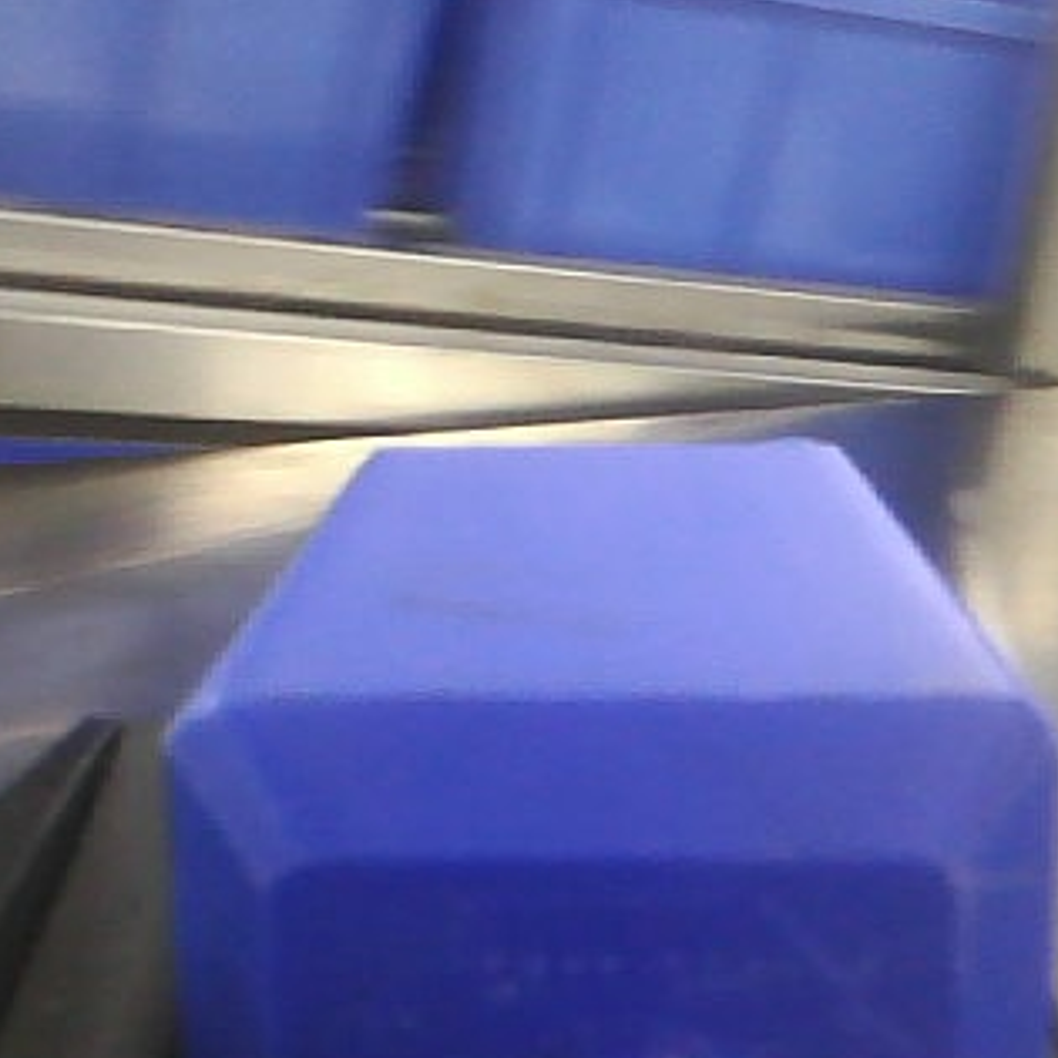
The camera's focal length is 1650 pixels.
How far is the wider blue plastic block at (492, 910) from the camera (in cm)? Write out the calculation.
Physical size ≈ 4.2 cm
Edge pixels: (179, 910), (1049, 910)
Size in pixels = 1049 − 179 = 870 px
Depth = focal length × physical size ÷ size in pixels = 1650 × 4.2 ÷ 870 = 8.0 cm
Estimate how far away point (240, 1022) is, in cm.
7.9
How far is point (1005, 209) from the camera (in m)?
0.84
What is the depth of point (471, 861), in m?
0.07
